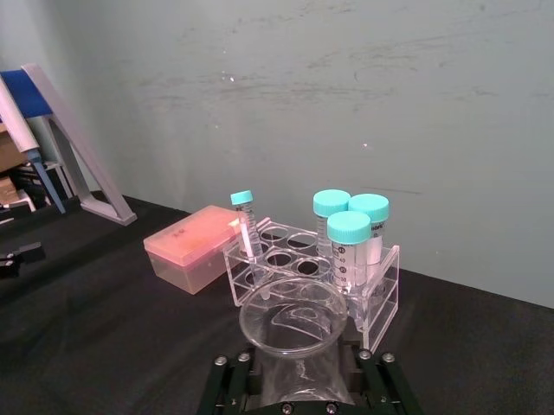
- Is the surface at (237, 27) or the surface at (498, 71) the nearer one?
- The surface at (498, 71)
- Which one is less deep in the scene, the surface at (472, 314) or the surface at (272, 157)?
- The surface at (472, 314)
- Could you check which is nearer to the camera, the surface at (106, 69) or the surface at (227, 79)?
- The surface at (227, 79)
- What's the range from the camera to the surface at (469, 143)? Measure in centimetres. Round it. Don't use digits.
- Fifty-five centimetres
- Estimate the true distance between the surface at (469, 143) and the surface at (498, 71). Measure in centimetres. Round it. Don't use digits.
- Eleven centimetres
